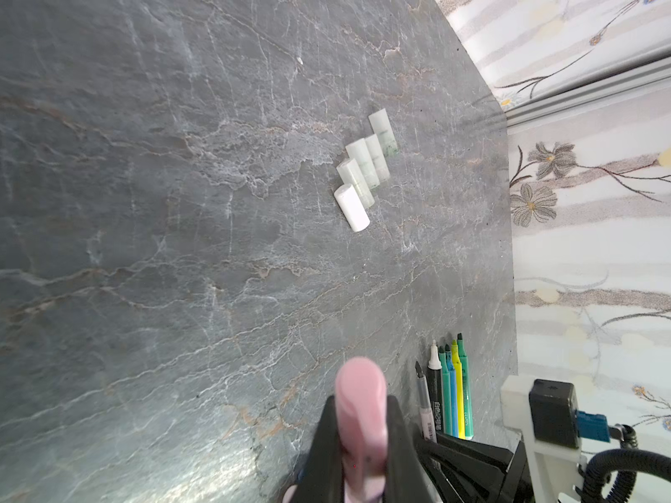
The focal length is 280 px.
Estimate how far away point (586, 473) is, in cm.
18.7
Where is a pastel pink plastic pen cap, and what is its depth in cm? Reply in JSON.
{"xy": [359, 379], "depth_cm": 6.5}
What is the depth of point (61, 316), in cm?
9.9
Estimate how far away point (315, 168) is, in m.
0.193
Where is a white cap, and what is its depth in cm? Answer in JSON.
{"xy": [347, 198], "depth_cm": 19.9}
